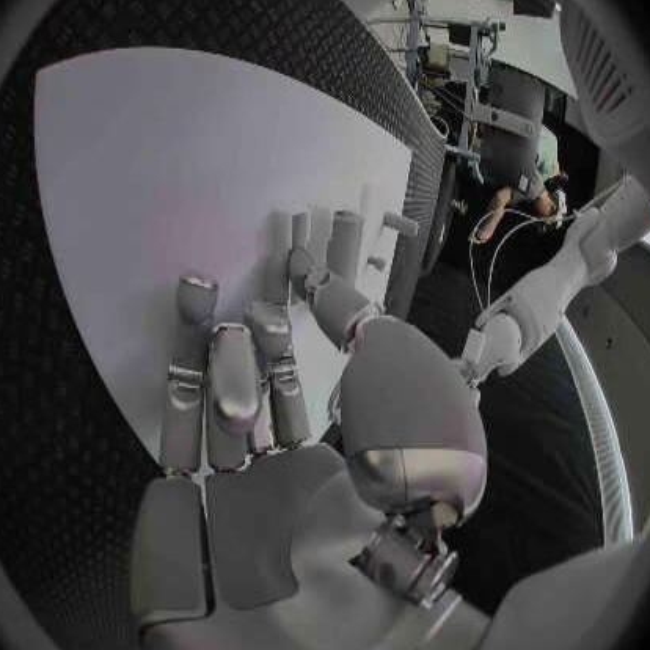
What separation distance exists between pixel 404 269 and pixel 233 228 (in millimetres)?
455

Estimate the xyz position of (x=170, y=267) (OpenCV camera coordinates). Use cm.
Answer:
(-7.4, -2.2, 8.2)

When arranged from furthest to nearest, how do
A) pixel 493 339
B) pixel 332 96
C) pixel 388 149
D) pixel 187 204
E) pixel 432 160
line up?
1. pixel 432 160
2. pixel 493 339
3. pixel 388 149
4. pixel 332 96
5. pixel 187 204

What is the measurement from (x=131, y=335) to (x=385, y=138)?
10.60 inches

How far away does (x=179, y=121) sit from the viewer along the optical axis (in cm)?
6.0

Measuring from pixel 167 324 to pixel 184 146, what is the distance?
0.070 m

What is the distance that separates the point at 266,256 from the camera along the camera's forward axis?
13.0 cm

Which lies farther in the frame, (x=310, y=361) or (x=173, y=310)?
(x=310, y=361)

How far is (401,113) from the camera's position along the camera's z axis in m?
0.218

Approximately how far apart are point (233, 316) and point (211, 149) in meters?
0.079

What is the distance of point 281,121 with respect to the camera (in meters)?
0.100

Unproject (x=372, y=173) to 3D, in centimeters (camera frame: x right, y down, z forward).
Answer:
(5.2, -12.9, 19.9)

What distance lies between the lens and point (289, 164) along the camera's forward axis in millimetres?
117

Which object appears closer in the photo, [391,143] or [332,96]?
[332,96]

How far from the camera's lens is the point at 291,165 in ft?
0.387

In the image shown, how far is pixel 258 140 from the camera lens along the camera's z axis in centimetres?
9.4

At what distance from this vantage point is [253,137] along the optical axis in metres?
0.091

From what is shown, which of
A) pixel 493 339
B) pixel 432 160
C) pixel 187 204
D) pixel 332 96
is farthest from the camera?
pixel 432 160

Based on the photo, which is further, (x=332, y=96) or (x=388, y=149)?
(x=388, y=149)

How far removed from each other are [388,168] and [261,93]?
19.2cm

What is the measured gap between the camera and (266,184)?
110 millimetres

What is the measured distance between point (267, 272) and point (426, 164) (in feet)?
1.425

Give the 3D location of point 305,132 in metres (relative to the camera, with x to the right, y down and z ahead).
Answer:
(-0.011, -0.102, 0.116)
